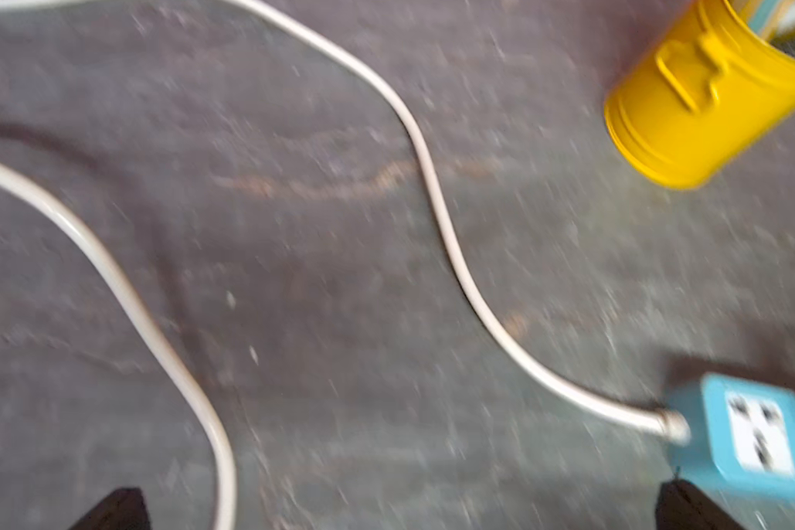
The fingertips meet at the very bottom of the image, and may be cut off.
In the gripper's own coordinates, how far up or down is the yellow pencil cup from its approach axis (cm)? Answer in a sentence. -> For the arm to point straight at the yellow pencil cup, its up/down shift in the gripper's own frame is 1.2cm up.
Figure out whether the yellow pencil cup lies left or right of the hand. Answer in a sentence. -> Aligning the TCP with the yellow pencil cup requires a shift to the right.
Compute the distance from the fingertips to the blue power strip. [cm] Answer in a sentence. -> From the fingertips, the distance to the blue power strip comes to 25.6cm.
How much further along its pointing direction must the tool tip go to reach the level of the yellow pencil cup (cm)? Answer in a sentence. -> Depth-wise, along the approach, the yellow pencil cup lies in front of the fingers by 24.1cm.
